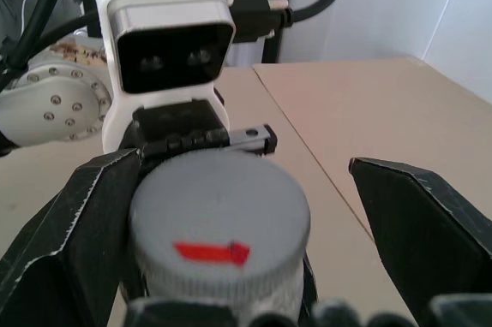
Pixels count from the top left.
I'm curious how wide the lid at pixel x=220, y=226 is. Just about 4.5 cm.
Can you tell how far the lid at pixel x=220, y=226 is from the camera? 8.4 cm, roughly.
